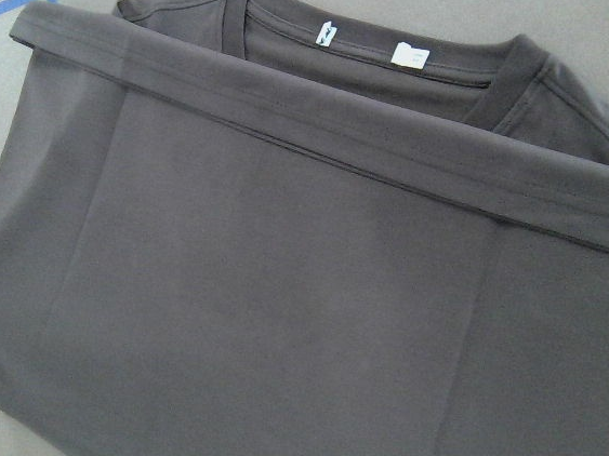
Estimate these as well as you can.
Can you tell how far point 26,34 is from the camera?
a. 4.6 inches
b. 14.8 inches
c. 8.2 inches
b.

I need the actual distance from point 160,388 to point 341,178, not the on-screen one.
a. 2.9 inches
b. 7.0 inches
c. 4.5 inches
b.

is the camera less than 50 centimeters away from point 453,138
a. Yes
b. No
a.

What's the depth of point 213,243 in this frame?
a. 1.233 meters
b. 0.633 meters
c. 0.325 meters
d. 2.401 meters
c.

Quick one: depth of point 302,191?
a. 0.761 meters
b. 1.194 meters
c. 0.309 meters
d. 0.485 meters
c.

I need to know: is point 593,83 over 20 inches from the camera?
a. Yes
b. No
b.

